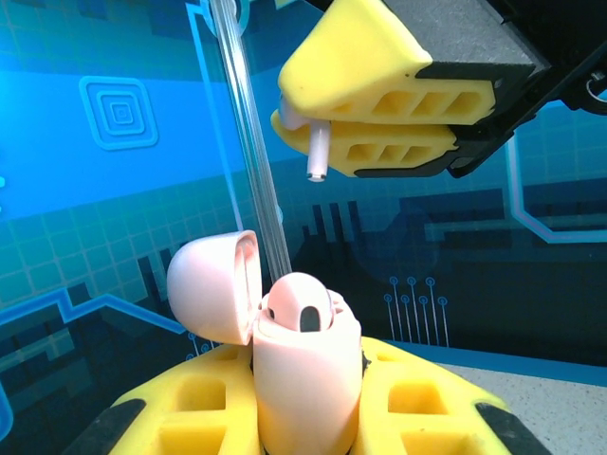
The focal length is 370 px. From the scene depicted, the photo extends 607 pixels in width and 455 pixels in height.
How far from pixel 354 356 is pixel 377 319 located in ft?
2.506

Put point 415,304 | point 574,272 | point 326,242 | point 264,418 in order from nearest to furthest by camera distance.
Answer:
point 264,418 → point 574,272 → point 415,304 → point 326,242

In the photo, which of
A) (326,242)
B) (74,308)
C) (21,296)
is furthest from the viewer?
(326,242)

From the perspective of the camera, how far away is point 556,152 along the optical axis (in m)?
0.539

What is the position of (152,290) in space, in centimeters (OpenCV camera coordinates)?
(-26.0, 10.9, 63.2)

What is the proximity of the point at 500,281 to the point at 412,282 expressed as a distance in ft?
0.515

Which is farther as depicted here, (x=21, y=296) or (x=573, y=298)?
(x=573, y=298)

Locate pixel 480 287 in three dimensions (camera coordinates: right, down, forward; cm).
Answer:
(31.4, 10.8, 65.2)

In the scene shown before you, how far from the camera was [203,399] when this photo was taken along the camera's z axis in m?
0.069

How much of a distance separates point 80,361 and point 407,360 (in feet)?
1.963

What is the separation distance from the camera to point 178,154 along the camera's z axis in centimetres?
69.2

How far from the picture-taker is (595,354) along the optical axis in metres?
0.578

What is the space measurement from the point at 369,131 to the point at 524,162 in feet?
1.806

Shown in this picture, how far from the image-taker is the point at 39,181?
50.8cm

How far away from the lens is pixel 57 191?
0.525m

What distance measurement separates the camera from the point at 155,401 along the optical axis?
6.1 cm

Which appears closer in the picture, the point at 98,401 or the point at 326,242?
the point at 98,401

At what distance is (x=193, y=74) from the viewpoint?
0.731 metres

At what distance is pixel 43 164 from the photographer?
51.2 centimetres

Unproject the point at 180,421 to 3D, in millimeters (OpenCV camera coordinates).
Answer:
(-19, 30, 56)

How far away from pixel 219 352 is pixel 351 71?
0.077m

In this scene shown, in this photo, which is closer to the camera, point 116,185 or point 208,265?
point 208,265

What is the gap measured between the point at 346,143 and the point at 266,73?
0.725m
